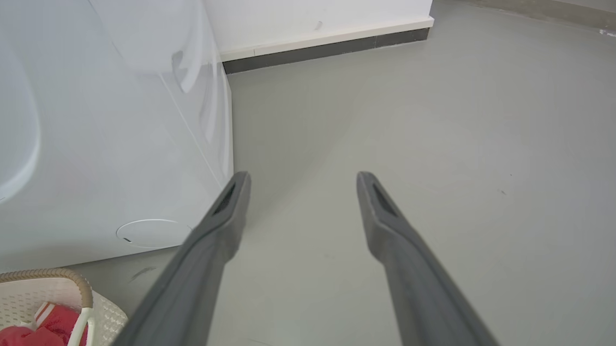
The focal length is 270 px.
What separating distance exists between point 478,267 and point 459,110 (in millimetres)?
416

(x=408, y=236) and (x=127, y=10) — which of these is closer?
(x=408, y=236)

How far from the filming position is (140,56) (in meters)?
0.246

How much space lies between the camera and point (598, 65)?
31.06 inches

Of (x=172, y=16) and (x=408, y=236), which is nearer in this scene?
(x=408, y=236)

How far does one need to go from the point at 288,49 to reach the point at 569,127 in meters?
0.788

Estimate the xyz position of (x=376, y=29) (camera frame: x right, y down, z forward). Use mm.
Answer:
(221, -464, 851)

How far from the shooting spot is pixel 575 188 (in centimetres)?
55.3

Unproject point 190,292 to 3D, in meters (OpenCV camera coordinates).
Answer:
(-0.028, 0.029, 0.065)

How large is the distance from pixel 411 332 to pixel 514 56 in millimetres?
1075

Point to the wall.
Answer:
(305, 4)

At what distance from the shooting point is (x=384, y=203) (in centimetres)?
9.7

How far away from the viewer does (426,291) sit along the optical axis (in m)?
0.068

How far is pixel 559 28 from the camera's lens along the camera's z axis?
0.921 meters

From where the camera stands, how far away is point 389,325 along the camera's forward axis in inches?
17.08

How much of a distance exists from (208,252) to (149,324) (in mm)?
22

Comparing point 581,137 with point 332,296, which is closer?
point 332,296

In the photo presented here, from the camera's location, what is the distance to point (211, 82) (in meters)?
0.569
